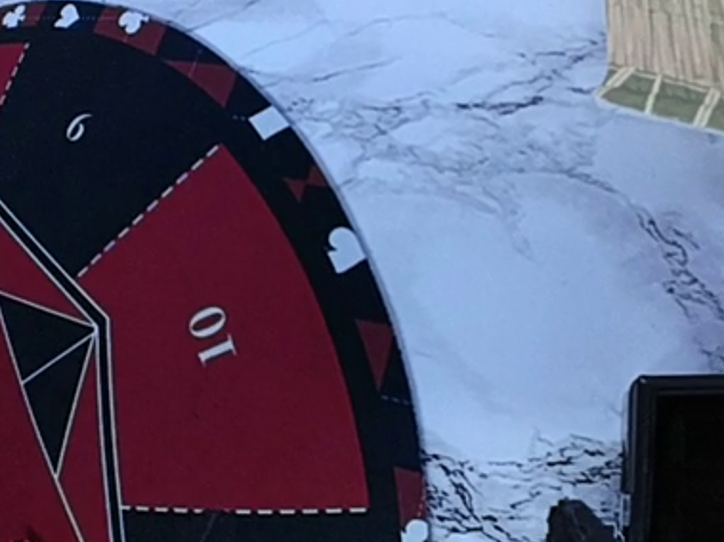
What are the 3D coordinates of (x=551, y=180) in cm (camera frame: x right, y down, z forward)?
(6.2, -2.9, 20.9)

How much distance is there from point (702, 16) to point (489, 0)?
81 mm

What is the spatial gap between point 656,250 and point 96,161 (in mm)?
213

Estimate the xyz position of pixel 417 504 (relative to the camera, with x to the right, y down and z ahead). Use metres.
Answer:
(0.016, 0.071, 0.192)

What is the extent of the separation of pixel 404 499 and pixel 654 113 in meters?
0.14

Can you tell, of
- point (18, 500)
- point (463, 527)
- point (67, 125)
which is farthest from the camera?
point (67, 125)

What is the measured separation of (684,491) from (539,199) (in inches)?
4.07

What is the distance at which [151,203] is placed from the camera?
24.0cm

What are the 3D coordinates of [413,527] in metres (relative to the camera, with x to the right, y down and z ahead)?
(0.015, 0.078, 0.190)

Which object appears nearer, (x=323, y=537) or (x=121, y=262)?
(x=323, y=537)

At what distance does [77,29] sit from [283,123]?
0.13 meters

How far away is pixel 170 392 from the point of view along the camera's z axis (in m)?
0.22

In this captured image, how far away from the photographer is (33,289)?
0.799ft

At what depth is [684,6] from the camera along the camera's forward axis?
0.19 m

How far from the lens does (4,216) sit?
257 millimetres

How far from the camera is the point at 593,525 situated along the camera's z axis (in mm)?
86

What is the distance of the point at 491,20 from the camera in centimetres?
22.9

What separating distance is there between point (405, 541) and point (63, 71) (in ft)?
0.79

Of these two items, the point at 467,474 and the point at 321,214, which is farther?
the point at 321,214

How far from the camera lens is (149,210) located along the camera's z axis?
23.9 cm

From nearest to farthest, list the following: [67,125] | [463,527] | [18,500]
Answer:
[463,527] → [18,500] → [67,125]

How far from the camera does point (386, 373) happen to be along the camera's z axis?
0.20 meters

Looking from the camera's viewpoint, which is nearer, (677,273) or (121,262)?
(677,273)
